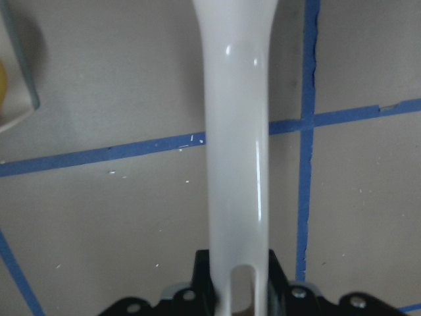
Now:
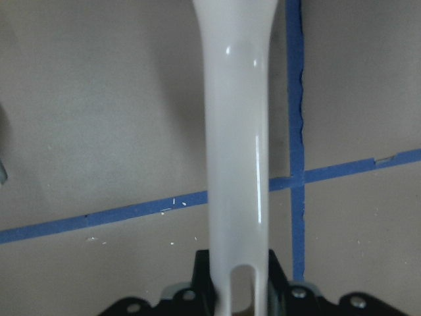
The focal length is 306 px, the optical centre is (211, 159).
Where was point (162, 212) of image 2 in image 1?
[180, 149]
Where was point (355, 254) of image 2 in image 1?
[357, 203]
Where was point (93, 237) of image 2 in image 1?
[114, 171]
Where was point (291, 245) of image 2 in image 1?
[298, 189]
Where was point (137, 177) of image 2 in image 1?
[159, 111]
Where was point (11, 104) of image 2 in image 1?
[48, 29]
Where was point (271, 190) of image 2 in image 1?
[282, 132]
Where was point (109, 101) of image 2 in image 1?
[139, 32]
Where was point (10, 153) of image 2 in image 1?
[43, 79]
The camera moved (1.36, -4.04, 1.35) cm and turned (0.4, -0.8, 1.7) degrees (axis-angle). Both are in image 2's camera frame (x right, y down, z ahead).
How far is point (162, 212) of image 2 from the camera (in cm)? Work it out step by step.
Same point in image 1: (180, 149)
Lens distortion: small
Corrected for the turn = (180, 149) rotated by (-0.4, 0.8, -1.7) degrees = (184, 152)
Disparity in y = 152 − 212 = -60 px
Pixels from centre = 152 − 159 = -7 px
Depth = (focal length × move down − pixels from centre × move ahead) ÷ disparity = (306 × (-4.04) − (-7) × 1.35) ÷ (-60) = (-1236.24 − (-9.45)) ÷ (-60) = -1226.79 ÷ (-60) = 20.4 cm
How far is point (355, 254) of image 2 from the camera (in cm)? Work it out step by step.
Same point in image 1: (357, 203)
Lens distortion: small
Corrected for the turn = (357, 203) rotated by (-0.4, 0.8, -1.7) degrees = (364, 201)
Disparity in y = 201 − 254 = -53 px
Pixels from centre = 201 − 159 = 42 px
Depth = (focal length × move down − pixels from centre × move ahead) ÷ disparity = (306 × (-4.04) − 42 × 1.35) ÷ (-53) = (-1236.24 − 56.7) ÷ (-53) = -1292.94 ÷ (-53) = 24.4 cm
